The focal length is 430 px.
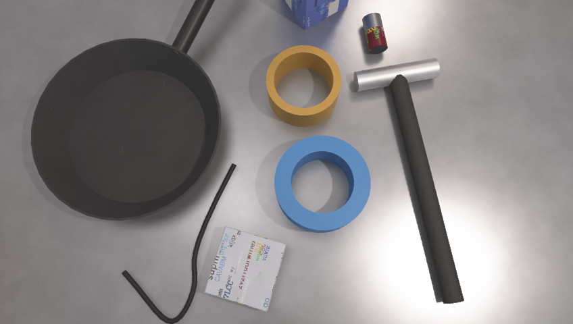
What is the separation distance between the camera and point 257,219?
0.555 m

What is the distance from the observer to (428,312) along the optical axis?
1.725 ft

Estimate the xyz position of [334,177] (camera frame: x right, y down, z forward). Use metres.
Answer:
(0.063, 0.021, 0.565)

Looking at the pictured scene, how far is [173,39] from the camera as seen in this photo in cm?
61.4

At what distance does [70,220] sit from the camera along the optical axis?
559mm

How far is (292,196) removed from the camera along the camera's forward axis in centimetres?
51.2

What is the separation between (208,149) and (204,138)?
0.030m

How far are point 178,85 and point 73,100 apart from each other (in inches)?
5.55

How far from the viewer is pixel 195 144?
57.5 cm

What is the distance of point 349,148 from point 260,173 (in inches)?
4.86

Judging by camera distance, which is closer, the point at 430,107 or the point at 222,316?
the point at 222,316

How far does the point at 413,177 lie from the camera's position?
548mm

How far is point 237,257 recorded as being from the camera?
1.694 ft

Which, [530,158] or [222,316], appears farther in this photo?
[530,158]

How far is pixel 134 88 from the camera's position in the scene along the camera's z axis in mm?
594

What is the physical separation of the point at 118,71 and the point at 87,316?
0.324 meters

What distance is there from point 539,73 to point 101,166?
609 mm

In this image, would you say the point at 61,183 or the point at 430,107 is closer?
the point at 61,183

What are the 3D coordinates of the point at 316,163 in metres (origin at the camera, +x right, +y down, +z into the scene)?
(0.040, 0.002, 0.570)

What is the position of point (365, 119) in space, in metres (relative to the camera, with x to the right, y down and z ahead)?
(0.107, -0.057, 0.583)

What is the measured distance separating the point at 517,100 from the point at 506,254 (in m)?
0.209
